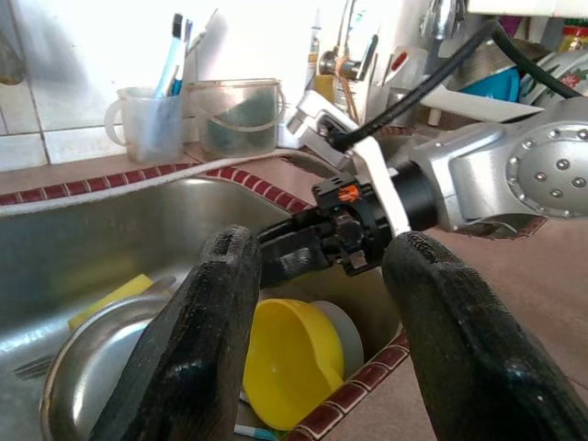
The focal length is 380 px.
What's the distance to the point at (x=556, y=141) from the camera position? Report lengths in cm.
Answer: It's about 18.8 centimeters away.
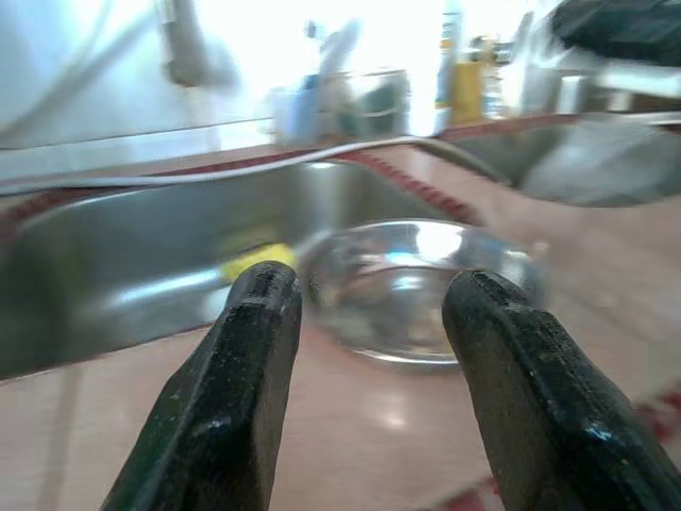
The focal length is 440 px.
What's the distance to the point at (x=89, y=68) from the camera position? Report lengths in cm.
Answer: It's about 50.0 centimeters away.
